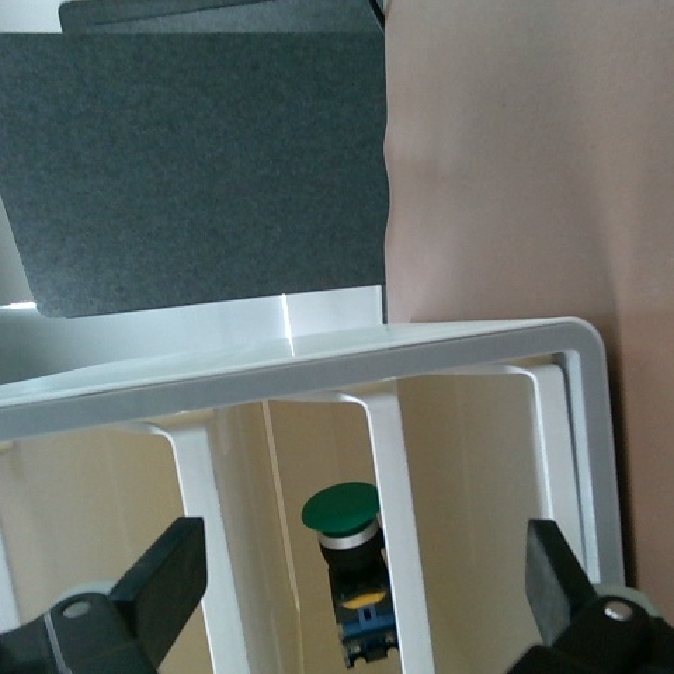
Would a 10 cm advance of the TCP along its approach vector fall short of the green-capped button at (344, 509)?
[A] Yes
[B] No
Answer: B
Is the gripper currently to the right of the green-capped button at (344, 509), so that it must move left?
[A] Yes
[B] No
Answer: A
